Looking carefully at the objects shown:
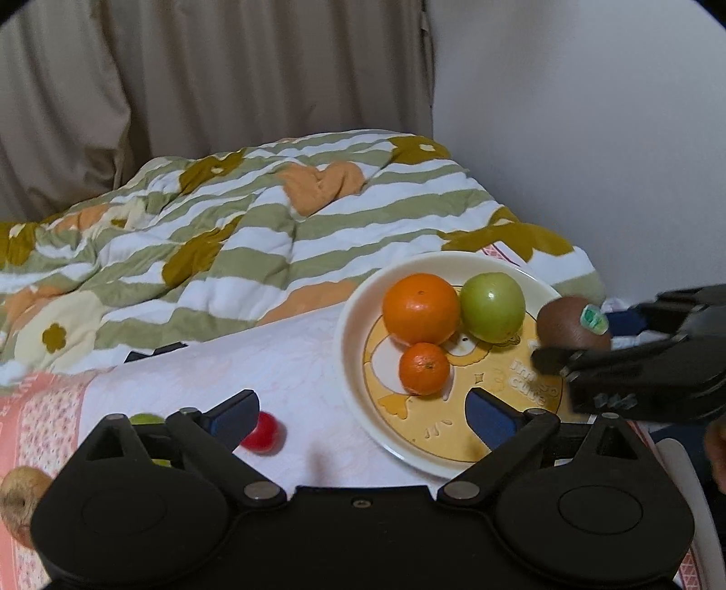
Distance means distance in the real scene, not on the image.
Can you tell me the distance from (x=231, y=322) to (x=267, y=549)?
0.515 m

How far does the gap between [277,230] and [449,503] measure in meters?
0.661

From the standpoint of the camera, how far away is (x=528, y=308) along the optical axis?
281 millimetres

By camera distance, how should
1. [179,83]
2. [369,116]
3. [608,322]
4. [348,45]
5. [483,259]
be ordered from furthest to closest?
1. [369,116]
2. [348,45]
3. [179,83]
4. [483,259]
5. [608,322]

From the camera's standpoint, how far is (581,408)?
0.140m

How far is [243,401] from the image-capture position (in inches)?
5.11

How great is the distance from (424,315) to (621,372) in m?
0.141

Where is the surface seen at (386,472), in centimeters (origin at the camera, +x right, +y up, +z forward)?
(1.5, -10.3, 20.9)

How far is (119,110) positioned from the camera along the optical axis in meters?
0.746

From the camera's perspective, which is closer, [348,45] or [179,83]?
[179,83]

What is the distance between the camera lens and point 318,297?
512mm

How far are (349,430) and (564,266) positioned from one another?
0.426 m

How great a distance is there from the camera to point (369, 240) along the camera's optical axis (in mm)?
667

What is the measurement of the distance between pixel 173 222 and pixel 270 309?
18.00 inches

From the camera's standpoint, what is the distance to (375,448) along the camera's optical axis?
0.723 ft

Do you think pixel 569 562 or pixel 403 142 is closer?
pixel 569 562

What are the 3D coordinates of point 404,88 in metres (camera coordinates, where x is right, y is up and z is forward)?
(0.160, 0.903, 1.112)

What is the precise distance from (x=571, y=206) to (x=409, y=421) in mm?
742

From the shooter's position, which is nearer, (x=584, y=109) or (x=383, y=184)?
(x=584, y=109)

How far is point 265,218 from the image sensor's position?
657 millimetres

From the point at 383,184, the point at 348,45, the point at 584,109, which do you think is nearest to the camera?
the point at 584,109

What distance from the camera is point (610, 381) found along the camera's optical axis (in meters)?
0.125

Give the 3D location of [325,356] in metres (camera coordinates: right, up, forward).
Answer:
(-0.031, -0.031, 0.272)
